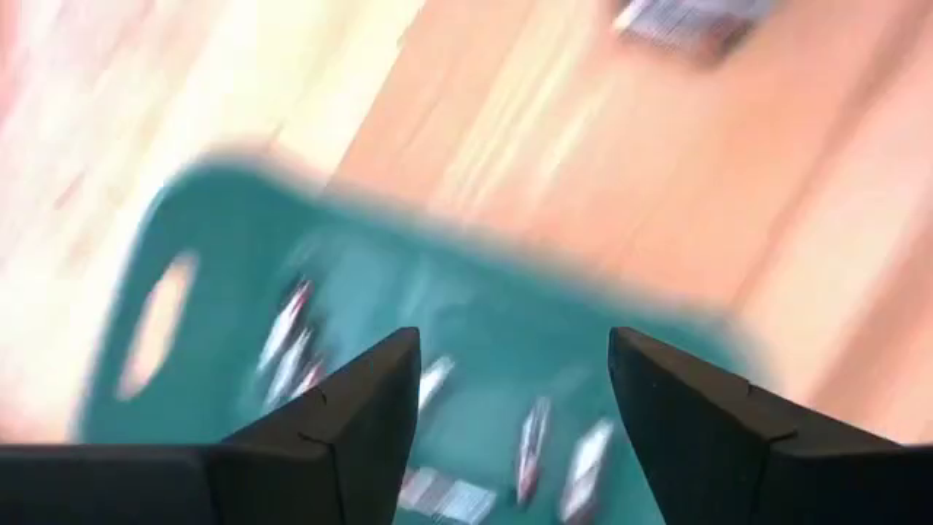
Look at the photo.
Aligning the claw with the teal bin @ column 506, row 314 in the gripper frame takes 0.6 centimetres to the right and 3.9 centimetres down.
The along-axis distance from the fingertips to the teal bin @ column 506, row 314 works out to 10.2 centimetres.
